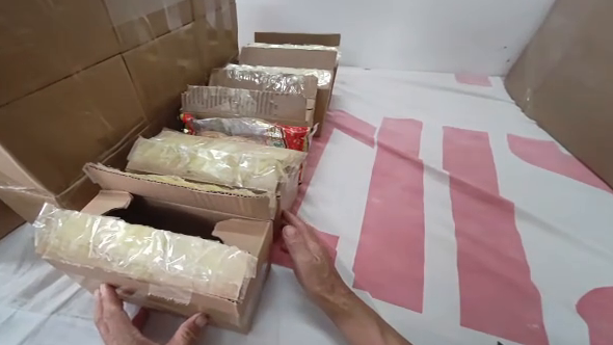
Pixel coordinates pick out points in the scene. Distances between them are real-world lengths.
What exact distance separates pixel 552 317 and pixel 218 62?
749mm

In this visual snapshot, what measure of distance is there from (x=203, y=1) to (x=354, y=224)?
550mm

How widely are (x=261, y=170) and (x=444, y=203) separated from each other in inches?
13.28

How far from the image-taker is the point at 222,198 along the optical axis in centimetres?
31.1

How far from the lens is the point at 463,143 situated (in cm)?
72.0

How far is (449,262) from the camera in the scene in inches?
18.78

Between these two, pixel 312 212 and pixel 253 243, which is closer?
pixel 253 243

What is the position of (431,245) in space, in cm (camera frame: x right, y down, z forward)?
(17.3, 13.7, 49.8)

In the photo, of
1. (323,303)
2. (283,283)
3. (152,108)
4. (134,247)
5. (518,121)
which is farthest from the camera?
(518,121)

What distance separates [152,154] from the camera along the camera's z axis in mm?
405

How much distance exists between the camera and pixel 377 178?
61.5cm

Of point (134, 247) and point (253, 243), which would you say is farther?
point (253, 243)

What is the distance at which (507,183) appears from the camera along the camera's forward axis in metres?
0.618

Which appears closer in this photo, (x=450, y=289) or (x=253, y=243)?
(x=253, y=243)

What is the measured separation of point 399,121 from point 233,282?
635mm

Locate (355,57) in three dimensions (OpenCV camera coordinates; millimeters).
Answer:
(142, -464, 1041)

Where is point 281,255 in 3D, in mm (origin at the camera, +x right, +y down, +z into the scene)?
(-37, 151, 447)

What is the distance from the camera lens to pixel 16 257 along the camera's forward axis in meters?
0.409

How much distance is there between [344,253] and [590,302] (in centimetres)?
28.7

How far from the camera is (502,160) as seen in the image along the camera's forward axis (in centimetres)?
67.2

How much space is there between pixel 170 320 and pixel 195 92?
42.4 cm

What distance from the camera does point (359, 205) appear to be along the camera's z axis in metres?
0.554

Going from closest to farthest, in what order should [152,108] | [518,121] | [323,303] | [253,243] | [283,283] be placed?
[253,243], [323,303], [283,283], [152,108], [518,121]
